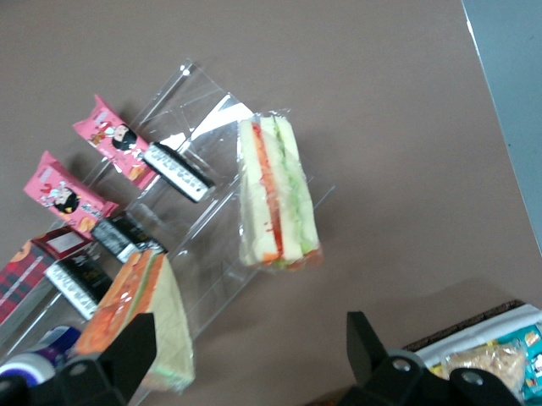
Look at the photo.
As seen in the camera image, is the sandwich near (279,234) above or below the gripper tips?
The sandwich near (279,234) appears above the gripper tips in the camera image.

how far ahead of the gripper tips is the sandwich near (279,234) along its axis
Around 0.078m forward.

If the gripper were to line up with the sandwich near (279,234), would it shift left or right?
Should be right.

